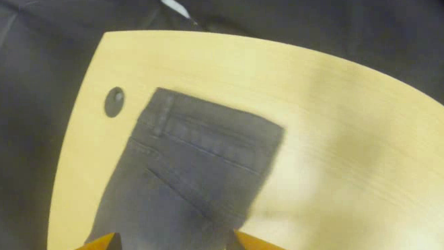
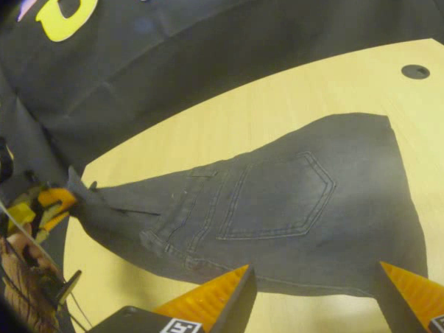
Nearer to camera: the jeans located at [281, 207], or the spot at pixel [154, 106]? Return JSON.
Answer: {"result": "jeans located at [281, 207]"}
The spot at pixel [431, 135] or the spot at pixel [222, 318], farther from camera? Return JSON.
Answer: {"result": "spot at pixel [431, 135]"}
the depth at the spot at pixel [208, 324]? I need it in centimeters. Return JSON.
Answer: {"result_cm": 8.1}
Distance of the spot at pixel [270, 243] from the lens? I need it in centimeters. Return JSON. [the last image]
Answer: {"result_cm": 21.3}
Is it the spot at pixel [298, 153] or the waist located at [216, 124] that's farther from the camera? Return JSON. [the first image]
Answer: {"result": "waist located at [216, 124]"}
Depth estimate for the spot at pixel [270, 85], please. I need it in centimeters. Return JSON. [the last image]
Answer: {"result_cm": 46.0}
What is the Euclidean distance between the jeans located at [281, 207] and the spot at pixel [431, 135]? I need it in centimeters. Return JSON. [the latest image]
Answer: {"result_cm": 22.5}
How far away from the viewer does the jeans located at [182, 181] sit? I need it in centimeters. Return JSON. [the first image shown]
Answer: {"result_cm": 21.0}
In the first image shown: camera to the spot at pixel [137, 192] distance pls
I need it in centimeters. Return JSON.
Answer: {"result_cm": 23.7}
